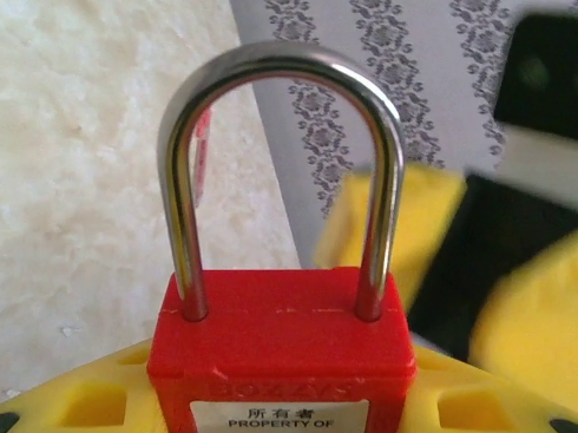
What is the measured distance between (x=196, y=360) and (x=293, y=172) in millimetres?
705

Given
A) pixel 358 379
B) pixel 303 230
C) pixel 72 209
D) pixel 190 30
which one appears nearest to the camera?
pixel 358 379

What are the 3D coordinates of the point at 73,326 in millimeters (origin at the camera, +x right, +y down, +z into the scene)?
(-149, 76, 319)

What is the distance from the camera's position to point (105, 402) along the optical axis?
0.232 ft

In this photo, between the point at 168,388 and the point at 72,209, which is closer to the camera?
the point at 168,388

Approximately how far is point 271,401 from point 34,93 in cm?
33.8

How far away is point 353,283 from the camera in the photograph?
80mm

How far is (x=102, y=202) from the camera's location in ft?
1.209

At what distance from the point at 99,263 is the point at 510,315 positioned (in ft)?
1.050

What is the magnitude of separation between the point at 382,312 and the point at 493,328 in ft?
0.114

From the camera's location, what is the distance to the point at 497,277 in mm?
168

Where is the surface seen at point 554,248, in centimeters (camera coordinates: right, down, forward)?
(8.9, 1.1, 15.7)

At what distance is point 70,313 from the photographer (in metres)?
0.318

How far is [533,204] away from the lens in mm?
163

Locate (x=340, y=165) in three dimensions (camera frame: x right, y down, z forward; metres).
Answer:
(0.082, -0.081, 0.741)

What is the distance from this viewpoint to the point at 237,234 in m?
0.562

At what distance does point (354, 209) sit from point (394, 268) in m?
0.031

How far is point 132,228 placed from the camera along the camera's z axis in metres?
0.394

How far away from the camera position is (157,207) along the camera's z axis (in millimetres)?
432

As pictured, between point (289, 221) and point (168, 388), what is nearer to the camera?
point (168, 388)

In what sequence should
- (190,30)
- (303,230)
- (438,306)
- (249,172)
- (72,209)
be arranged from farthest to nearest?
1. (303,230)
2. (249,172)
3. (190,30)
4. (72,209)
5. (438,306)

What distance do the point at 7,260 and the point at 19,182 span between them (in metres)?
0.053
